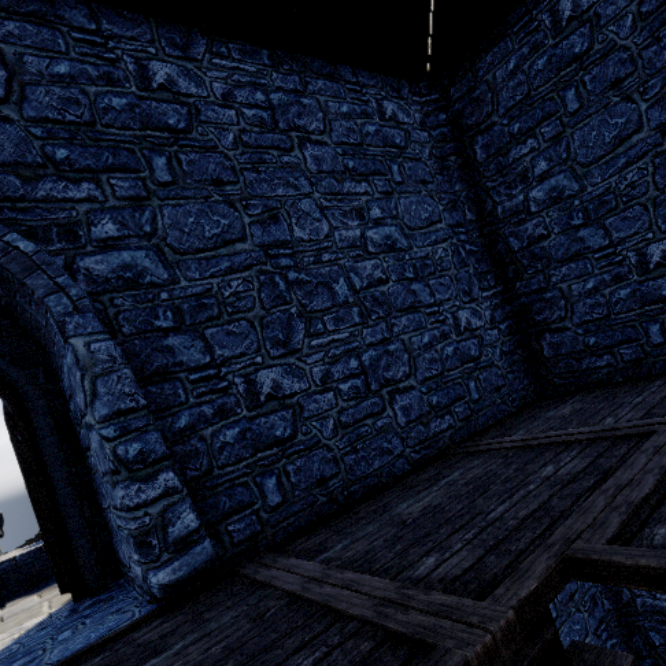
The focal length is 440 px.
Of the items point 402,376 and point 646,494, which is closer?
point 646,494

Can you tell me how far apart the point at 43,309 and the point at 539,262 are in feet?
22.3

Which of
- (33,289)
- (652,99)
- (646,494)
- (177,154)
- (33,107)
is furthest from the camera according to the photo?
(652,99)

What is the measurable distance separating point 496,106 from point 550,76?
92cm

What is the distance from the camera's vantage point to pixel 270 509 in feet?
14.3

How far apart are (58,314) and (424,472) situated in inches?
161

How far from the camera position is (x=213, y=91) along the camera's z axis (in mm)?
5580

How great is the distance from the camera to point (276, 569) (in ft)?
11.5

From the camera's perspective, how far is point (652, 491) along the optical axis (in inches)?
100

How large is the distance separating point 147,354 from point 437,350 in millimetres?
3874

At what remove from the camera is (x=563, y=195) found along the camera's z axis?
6751 mm

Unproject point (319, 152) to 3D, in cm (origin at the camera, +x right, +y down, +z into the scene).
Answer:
(-15, -240, 622)

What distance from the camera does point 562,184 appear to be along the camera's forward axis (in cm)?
675

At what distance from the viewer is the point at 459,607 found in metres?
2.03

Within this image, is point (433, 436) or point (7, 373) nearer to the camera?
point (7, 373)

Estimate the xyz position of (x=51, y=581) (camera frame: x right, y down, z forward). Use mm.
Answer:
(-4141, 3699, 6502)

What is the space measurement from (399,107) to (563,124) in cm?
256

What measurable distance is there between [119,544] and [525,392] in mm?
6172

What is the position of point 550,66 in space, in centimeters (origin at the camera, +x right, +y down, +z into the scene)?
(324, -391, 666)

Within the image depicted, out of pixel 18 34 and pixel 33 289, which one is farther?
pixel 18 34

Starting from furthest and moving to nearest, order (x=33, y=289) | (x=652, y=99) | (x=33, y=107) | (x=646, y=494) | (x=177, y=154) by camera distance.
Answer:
1. (x=652, y=99)
2. (x=177, y=154)
3. (x=33, y=107)
4. (x=33, y=289)
5. (x=646, y=494)

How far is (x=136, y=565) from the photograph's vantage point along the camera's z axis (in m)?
3.70

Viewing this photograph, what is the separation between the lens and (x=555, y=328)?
7.14 metres
